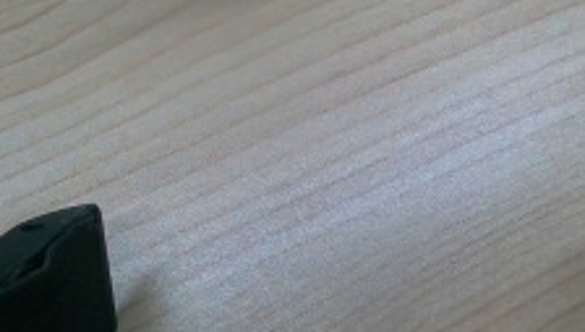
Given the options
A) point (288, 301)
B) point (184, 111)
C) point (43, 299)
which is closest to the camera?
point (43, 299)

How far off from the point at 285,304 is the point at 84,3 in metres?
0.085

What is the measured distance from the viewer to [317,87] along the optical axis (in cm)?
12.0

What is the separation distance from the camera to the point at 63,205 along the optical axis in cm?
11.0

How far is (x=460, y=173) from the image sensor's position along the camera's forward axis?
10.9 centimetres

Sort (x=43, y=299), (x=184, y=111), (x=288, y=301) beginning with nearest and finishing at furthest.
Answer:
(x=43, y=299) → (x=288, y=301) → (x=184, y=111)

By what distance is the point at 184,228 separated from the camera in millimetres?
106

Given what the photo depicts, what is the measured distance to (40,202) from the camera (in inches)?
4.33

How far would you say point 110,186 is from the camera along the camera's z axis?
11.1 cm

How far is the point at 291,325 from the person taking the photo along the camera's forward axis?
96mm

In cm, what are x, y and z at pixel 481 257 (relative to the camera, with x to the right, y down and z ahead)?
(3.5, 1.7, 10.0)

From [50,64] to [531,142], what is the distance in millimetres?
103

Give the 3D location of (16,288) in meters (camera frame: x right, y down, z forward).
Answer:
(-0.031, 0.014, 0.065)

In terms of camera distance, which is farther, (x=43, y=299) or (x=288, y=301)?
(x=288, y=301)

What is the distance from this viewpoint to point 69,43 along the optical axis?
0.422 feet

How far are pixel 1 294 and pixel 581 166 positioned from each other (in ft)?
0.330

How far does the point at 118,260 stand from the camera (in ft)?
0.341

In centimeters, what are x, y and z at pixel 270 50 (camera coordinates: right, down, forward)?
(-0.5, -2.5, 12.5)

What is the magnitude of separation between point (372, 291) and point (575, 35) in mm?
75

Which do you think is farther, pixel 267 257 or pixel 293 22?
pixel 293 22

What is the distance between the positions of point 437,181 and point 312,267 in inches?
1.17

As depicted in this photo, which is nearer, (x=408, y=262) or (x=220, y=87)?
(x=408, y=262)
